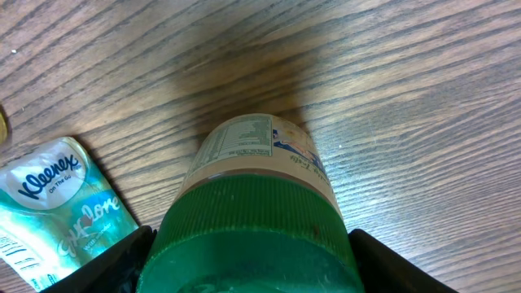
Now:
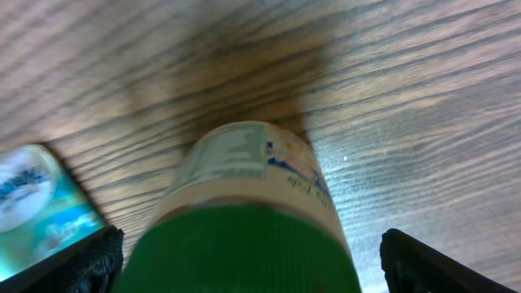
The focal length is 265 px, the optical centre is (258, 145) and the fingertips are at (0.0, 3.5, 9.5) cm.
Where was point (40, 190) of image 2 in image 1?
[77, 175]
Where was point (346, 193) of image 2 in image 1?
[341, 178]
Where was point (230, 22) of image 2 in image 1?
[240, 28]
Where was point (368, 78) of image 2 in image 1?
[358, 75]
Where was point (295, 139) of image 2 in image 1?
[296, 128]
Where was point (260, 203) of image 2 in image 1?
[269, 173]
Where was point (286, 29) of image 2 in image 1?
[287, 34]
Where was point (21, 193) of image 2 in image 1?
[62, 177]
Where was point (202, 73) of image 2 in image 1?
[215, 73]
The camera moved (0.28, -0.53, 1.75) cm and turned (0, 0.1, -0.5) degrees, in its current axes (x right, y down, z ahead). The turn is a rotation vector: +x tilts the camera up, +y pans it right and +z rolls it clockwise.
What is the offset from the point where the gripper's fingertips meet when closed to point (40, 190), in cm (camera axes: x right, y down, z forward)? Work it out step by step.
Same point in image 1: (77, 175)
Lens distortion: small
With the camera's turn undone = (77, 175) rotated by (0, -0.1, 0.5) degrees = (76, 173)
Disparity in x = 76 - 40 = 36 px
Pixels from centre = 76 - 258 = -182 px
Depth = (focal length · move right - pixels from centre · move ahead) / disparity = (265 · 0.28 - (-182) · 1.75) / 36 = (74.2 - (-318.5)) / 36 = 392.7 / 36 = 10.9 cm
Right of the camera = (x - centre x) · depth / focal length = (40 - 258) · 10.9 / 265 = -9.0 cm
Down from the camera = (y - centre y) · depth / focal length = (190 - 145) · 10.9 / 265 = 1.9 cm
Offset = (right, down, depth) - fingertips = (-9.0, 1.9, 10.9) - (0.0, 3.5, 9.5) = (-9.0, -1.6, 1.4) cm
Between the fingers? no
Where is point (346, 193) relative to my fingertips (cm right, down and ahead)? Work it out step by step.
Same point in image 1: (341, 178)
Lens distortion: small
With the camera's turn undone = (341, 178) rotated by (0, -0.1, 0.5) degrees = (340, 179)
Disparity in y = 179 - 193 = -14 px
Pixels from centre = 179 - 145 = 34 px
Depth = (focal length · move down - pixels from centre · move ahead) / disparity = (265 · (-0.53) - 34 · 1.75) / (-14) = (-140.45 - 59.5) / (-14) = -199.95 / (-14) = 14.3 cm
Right of the camera = (x - centre x) · depth / focal length = (346 - 258) · 14.3 / 265 = 4.7 cm
Down from the camera = (y - centre y) · depth / focal length = (193 - 145) · 14.3 / 265 = 2.6 cm
Offset = (right, down, depth) - fingertips = (4.7, 2.6, 14.3) - (0.0, 3.5, 9.5) = (4.7, -0.9, 4.8) cm
Between the fingers? no
